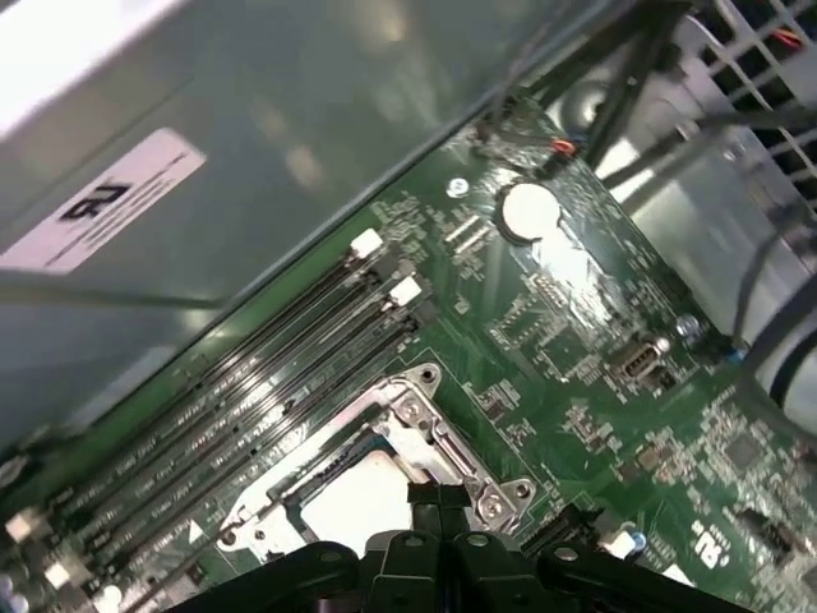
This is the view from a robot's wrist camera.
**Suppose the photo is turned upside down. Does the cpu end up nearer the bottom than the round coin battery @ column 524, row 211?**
no

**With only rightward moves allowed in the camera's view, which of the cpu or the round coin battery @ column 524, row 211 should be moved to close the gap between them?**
the cpu

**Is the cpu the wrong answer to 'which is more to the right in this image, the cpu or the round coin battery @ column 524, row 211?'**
yes

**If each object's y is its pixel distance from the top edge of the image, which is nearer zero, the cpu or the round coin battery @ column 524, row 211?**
the round coin battery

